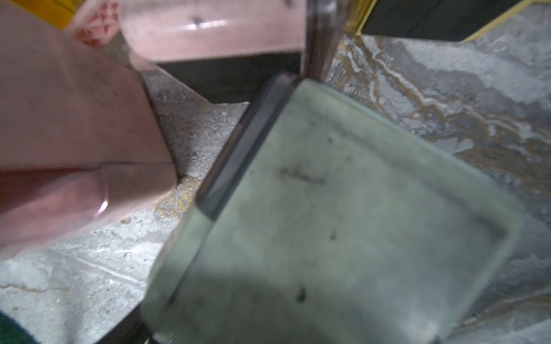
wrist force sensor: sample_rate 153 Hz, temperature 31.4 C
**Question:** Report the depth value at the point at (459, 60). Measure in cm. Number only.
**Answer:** 8.9

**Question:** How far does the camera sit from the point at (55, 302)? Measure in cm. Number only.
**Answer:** 12.9

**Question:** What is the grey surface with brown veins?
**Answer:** A marble-patterned surface

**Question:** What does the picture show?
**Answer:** A smudged, pale greenish boxy object fills the middle, with pink items at the left and top, on a grey surface with brown veins.

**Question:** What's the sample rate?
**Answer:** 153 Hz

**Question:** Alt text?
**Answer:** Close-up of a pale grey-green block-like object with pink objects beside it on a marbled surface.

